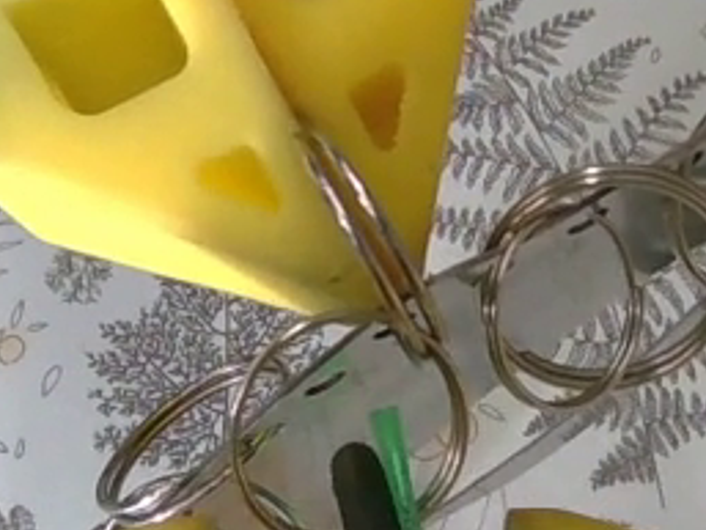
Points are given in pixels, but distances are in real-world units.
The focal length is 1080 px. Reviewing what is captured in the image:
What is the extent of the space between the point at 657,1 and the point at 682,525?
0.486ft

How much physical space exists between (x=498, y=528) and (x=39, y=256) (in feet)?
0.45

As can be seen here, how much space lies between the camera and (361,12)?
81mm

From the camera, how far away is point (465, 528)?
254 mm

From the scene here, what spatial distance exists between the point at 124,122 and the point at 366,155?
0.02 meters

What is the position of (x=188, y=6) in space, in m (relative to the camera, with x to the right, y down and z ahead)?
(-0.012, -0.019, 0.077)

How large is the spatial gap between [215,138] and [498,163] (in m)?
0.22

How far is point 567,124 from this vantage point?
29.3 cm

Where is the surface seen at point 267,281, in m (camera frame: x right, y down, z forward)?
(-0.007, 0.001, 0.083)

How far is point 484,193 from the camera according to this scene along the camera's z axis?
0.29m

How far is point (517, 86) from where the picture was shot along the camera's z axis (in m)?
0.30

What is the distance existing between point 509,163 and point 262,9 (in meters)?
0.22

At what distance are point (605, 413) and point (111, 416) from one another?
0.12 metres

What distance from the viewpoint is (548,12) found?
1.011ft

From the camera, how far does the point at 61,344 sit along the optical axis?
27.6 cm

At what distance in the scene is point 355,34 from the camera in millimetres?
81

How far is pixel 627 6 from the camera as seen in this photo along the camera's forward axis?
1.009 feet

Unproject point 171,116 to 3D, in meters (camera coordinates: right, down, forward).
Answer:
(-0.013, -0.011, 0.078)
